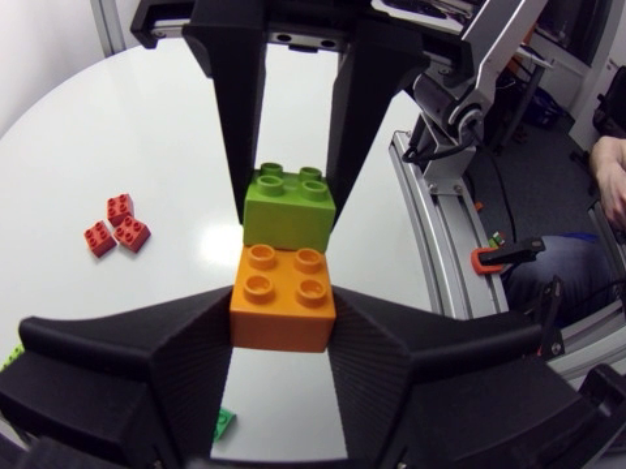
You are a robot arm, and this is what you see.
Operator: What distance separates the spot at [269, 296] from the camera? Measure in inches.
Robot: 3.4
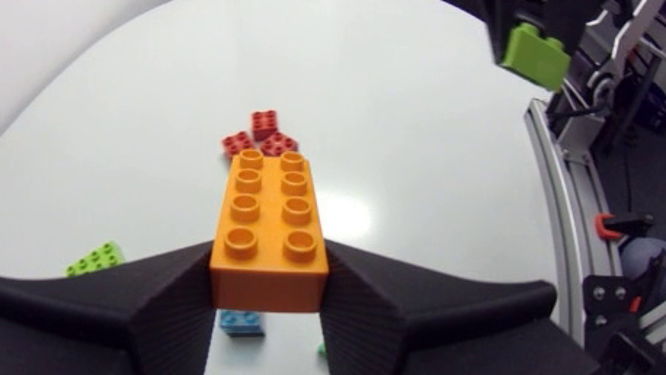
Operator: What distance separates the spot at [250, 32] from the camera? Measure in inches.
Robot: 21.9
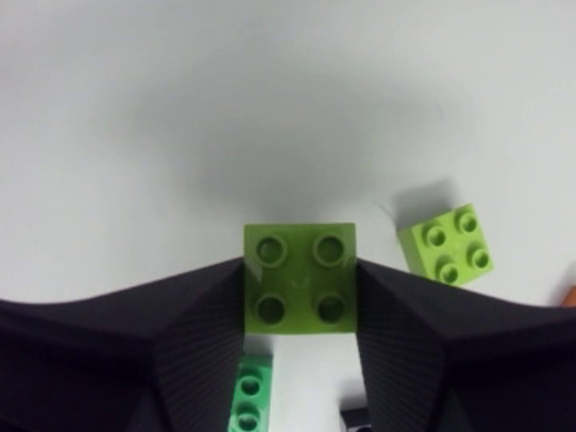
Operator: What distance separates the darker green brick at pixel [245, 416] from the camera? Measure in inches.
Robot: 4.9
